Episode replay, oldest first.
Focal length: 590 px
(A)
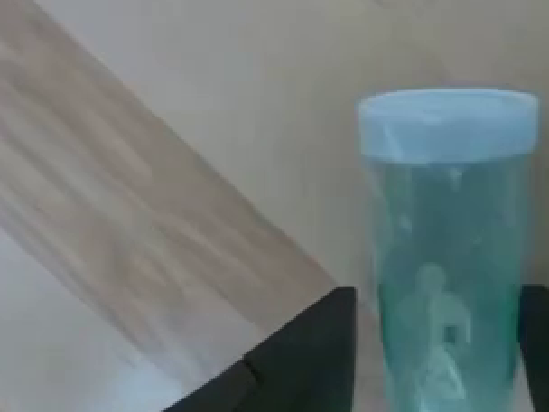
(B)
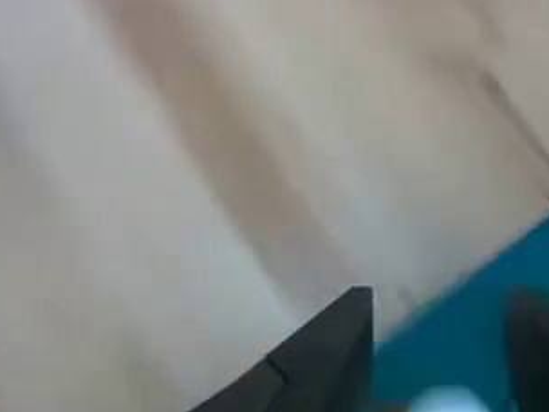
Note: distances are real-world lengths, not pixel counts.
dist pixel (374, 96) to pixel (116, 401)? Somewhere around 14.8 centimeters.
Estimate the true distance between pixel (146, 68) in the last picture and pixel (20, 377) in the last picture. It comes to 11.6 centimeters.
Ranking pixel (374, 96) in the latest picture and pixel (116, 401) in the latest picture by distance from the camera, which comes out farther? Pixel (374, 96) in the latest picture is further.
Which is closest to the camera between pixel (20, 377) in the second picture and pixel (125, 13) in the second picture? Pixel (20, 377) in the second picture, it seems.
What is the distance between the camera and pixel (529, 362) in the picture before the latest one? Close to 9.3 centimeters.
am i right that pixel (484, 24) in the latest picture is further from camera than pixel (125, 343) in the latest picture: yes
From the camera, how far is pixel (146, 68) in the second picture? Maybe 23.7 centimeters.
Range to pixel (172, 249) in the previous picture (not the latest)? It's roughly 12.4 centimeters from the lens.
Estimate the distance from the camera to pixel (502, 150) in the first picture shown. Somewhere near 8.3 centimeters.
